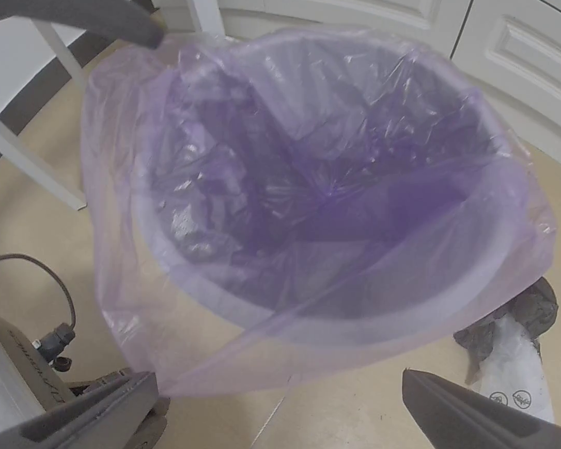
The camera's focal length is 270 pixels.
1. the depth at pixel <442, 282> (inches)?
4.2 inches
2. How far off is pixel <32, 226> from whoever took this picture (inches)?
16.9 inches
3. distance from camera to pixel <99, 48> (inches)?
27.9 inches
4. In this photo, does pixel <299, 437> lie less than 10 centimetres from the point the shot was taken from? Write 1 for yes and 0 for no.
0
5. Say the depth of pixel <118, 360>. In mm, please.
314 millimetres
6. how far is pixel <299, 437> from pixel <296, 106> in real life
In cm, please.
35.6 centimetres
